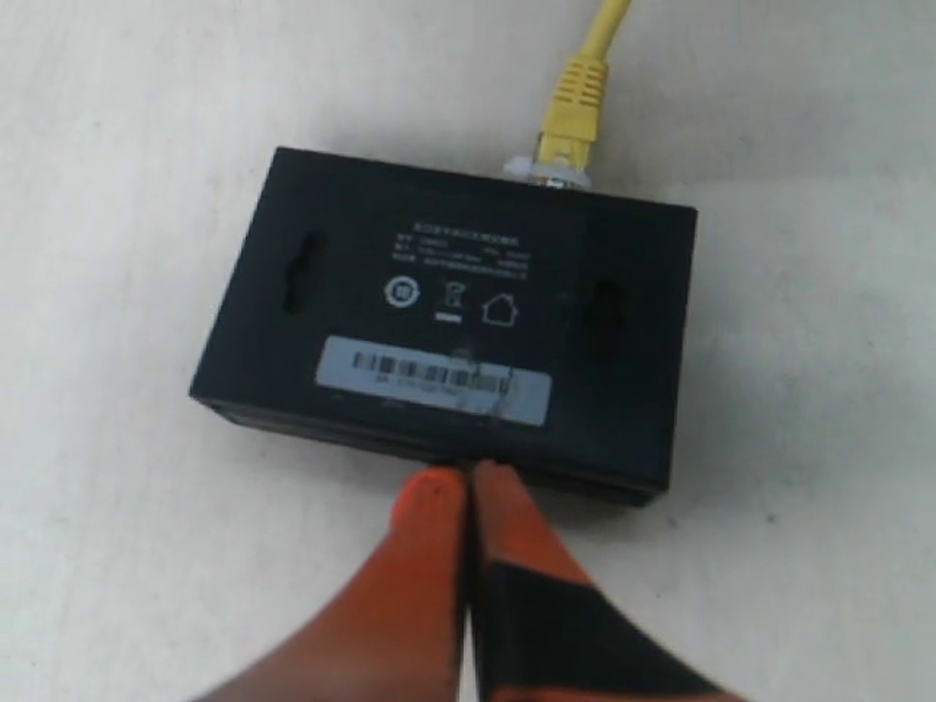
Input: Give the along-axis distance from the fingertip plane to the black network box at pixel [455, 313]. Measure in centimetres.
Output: I'd say 1.7 cm.
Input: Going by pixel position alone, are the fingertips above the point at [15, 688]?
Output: Yes.
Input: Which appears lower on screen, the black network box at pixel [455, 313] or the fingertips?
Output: In the picture, the fingertips appear lower than the black network box at pixel [455, 313].
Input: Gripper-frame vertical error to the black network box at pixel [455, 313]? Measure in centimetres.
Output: Shift 2.8 cm up.
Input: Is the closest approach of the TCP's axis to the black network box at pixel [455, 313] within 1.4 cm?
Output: no
